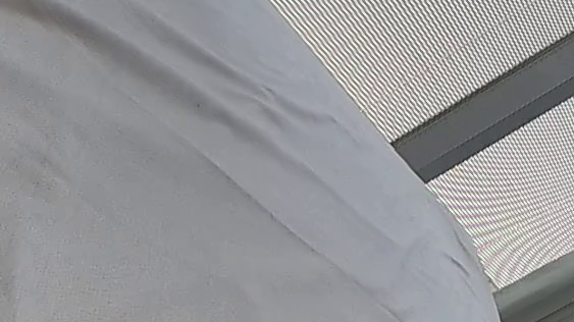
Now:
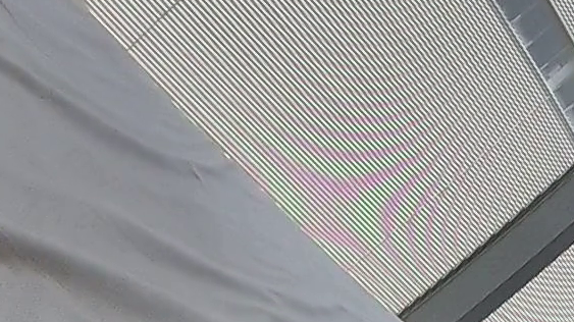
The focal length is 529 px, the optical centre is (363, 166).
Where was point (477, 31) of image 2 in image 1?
out of view
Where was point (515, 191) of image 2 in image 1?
[524, 40]
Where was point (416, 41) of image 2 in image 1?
out of view
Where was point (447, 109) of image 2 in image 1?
out of view
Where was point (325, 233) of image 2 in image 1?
[336, 53]
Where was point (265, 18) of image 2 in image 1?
out of view
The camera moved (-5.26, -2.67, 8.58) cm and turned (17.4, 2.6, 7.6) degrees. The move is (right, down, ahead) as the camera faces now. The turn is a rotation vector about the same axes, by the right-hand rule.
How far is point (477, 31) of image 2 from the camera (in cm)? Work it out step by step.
Same point in image 1: out of view, so can't triangulate
Depth ≈ 125.7 cm
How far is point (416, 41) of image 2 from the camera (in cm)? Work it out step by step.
Same point in image 1: out of view, so can't triangulate
Depth ≈ 122.4 cm
